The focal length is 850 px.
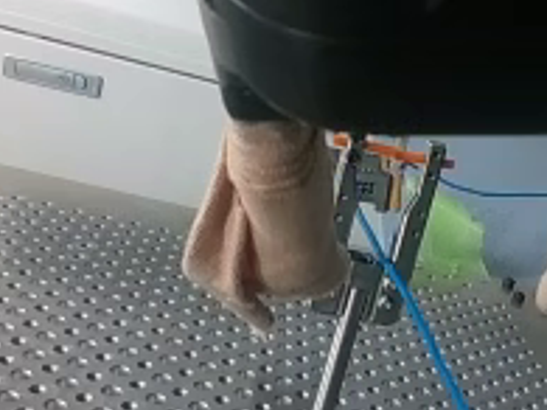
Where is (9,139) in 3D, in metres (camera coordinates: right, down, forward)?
(-0.322, -0.081, 1.120)

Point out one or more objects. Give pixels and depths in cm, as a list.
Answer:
- post (338, 383): 29.1 cm

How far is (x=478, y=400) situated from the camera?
1.577 feet

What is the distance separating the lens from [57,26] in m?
1.095

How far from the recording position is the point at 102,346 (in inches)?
17.66

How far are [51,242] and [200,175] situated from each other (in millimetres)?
577

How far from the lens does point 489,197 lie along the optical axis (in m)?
0.909

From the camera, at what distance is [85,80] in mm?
1096

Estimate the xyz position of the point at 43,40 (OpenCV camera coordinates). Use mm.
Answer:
(-273, -197, 1083)

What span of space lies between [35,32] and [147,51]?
0.130 meters

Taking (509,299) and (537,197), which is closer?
(509,299)

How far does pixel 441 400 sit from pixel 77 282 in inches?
8.66

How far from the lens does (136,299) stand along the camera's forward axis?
50.9cm

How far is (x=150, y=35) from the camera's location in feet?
3.891

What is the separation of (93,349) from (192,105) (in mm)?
689

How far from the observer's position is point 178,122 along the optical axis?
111.1 centimetres

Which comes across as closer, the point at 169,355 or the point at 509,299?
the point at 169,355
